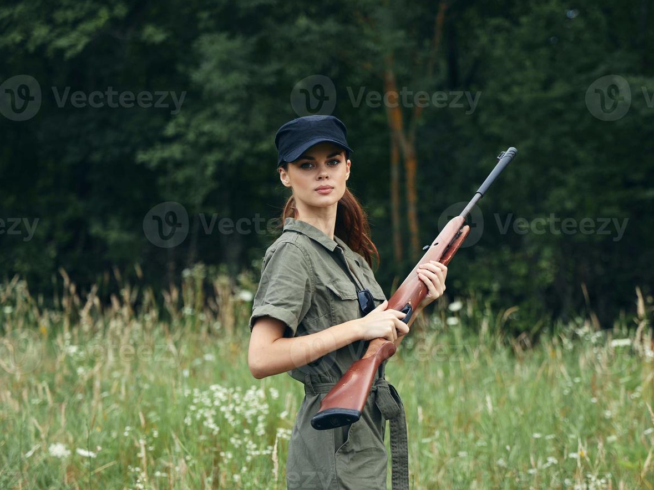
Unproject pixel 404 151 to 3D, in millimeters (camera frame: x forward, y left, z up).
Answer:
(13600, -1453, 1771)

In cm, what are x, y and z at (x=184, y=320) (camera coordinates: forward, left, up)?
(724, 141, -75)

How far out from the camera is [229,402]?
4.25m

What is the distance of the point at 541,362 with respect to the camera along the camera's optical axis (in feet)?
18.9

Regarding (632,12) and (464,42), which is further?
(464,42)

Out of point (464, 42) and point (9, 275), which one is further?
point (464, 42)

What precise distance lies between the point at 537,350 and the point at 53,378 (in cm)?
394

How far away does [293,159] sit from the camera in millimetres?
2187

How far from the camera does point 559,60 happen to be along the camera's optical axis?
13.0 meters

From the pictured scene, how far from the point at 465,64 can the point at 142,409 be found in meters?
13.3

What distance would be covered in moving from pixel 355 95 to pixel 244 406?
1042 cm

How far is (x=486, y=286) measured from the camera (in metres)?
12.6

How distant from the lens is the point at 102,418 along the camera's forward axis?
4.25 metres

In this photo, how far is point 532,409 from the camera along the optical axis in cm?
452

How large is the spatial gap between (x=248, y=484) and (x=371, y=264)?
1.32m

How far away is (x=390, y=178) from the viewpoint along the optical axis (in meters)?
14.6

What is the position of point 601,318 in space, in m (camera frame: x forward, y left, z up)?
(11.02, -4.22, -1.14)

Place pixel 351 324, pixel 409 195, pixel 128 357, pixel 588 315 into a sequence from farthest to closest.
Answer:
pixel 409 195 > pixel 588 315 > pixel 128 357 > pixel 351 324

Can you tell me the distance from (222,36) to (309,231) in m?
9.89

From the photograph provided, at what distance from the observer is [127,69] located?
13.9 m

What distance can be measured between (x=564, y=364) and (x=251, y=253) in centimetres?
875

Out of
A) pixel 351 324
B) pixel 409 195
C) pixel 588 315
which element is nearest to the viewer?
pixel 351 324

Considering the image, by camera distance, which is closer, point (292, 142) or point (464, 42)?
point (292, 142)
